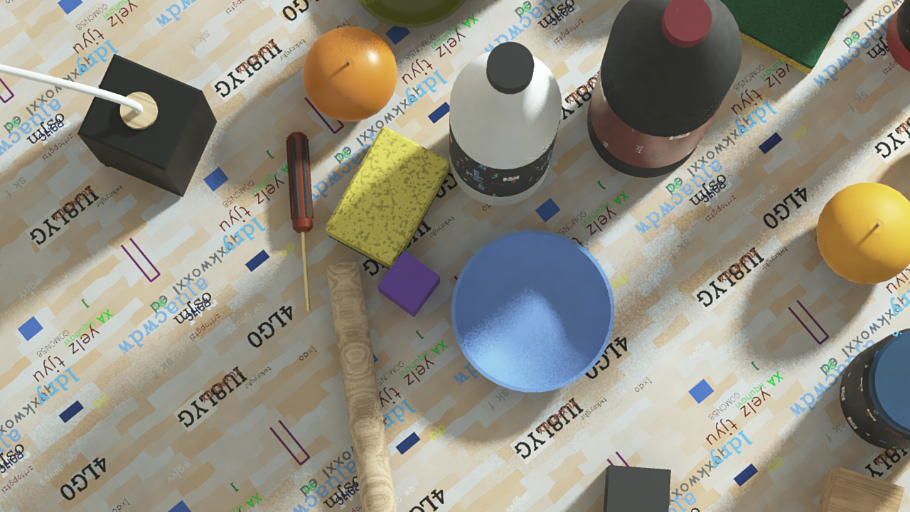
lens-to-bowl located at [532, 311] distance (feet) ... 5.6
lens-to-block located at [409, 284] distance (feet) ... 5.5
lens-to-sponge located at [788, 27] distance (feet) ... 5.6
lens-to-surface at [201, 100] distance (feet) ... 5.3
lens-to-surface at [777, 148] distance (feet) ... 5.6
lens-to-surface at [253, 95] distance (feet) ... 5.6
the surface at [171, 412] camera depth (feet) ... 5.5
range to the surface at [631, 496] (feet) ... 5.4
